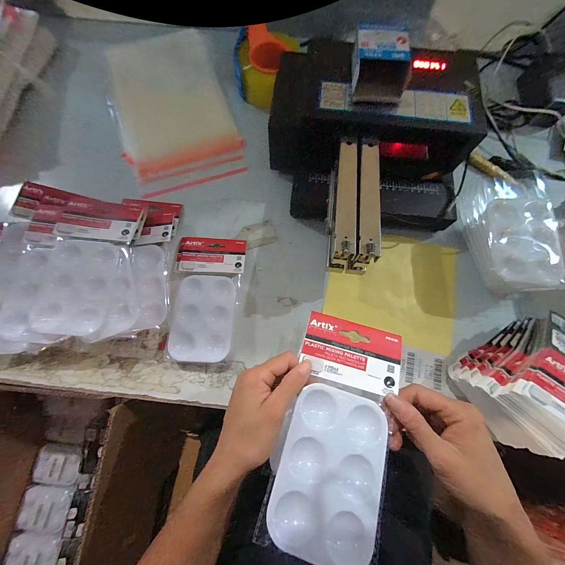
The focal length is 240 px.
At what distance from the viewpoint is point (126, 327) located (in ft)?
1.02

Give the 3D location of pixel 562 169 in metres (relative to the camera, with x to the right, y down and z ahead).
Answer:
(0.521, -0.211, 0.454)

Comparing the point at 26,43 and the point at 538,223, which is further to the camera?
the point at 26,43

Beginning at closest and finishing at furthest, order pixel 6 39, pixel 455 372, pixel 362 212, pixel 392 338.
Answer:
pixel 392 338
pixel 362 212
pixel 455 372
pixel 6 39

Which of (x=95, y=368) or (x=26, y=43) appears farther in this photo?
(x=26, y=43)

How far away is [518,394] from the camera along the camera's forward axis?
0.27m

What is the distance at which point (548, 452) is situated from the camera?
0.917 ft

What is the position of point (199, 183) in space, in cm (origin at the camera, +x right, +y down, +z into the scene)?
(-15.1, -18.1, 44.5)

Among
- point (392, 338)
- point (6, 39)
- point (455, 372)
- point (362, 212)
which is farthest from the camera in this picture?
point (6, 39)

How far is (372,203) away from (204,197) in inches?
11.33

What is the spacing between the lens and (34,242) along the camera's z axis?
33.5cm

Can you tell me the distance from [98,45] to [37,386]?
0.75 meters

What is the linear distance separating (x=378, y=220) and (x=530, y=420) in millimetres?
286

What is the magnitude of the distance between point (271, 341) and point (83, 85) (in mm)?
721

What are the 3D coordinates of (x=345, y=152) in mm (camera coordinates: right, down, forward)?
(87, -180, 339)

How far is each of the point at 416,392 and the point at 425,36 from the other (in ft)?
2.16

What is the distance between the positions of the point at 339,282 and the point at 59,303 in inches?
15.19

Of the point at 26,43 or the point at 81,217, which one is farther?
the point at 26,43

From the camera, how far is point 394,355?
0.25 meters

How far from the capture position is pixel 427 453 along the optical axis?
20.6cm

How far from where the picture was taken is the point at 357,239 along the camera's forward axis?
11.53 inches

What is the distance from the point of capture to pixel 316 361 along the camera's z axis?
0.25 metres

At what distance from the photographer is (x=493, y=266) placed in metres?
0.33
